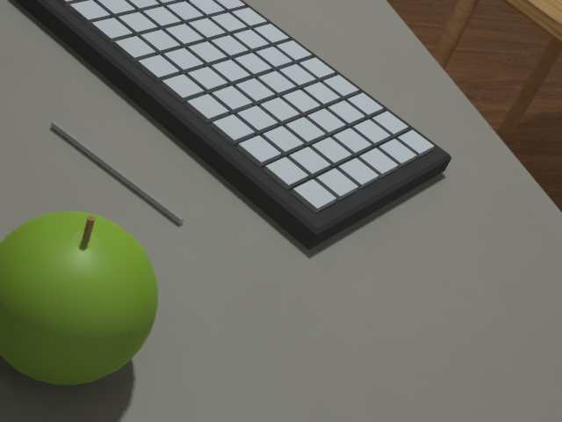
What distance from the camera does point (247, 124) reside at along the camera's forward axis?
483mm

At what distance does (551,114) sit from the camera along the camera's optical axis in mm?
2082

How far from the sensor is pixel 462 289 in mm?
463

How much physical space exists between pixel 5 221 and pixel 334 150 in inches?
6.91

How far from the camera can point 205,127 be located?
47.1 cm

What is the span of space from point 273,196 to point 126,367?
12.6 centimetres

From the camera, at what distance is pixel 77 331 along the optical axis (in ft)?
1.01

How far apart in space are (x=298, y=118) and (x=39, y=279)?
229 mm

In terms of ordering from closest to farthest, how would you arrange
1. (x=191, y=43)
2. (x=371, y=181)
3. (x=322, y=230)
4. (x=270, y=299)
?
(x=270, y=299) < (x=322, y=230) < (x=371, y=181) < (x=191, y=43)

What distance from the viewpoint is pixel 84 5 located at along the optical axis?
20.30 inches

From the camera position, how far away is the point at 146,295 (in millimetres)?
326

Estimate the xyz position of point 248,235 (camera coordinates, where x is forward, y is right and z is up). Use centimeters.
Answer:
(44.1, -1.5, -1.1)

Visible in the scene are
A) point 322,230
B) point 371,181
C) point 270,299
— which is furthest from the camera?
point 371,181

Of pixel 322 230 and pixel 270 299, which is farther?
pixel 322 230

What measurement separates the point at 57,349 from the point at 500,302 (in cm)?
24.1

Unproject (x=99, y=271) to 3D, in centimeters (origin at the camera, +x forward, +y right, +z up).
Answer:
(31.3, -6.1, -2.0)

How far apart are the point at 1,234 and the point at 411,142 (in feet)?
0.77

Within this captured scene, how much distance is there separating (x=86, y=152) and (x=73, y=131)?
0.062ft

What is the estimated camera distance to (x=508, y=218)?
1.723ft

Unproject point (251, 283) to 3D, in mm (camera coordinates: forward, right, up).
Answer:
(417, -13, -32)

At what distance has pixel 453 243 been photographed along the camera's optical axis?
1.606 feet

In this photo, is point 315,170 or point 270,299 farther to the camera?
point 315,170

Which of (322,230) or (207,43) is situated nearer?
(322,230)
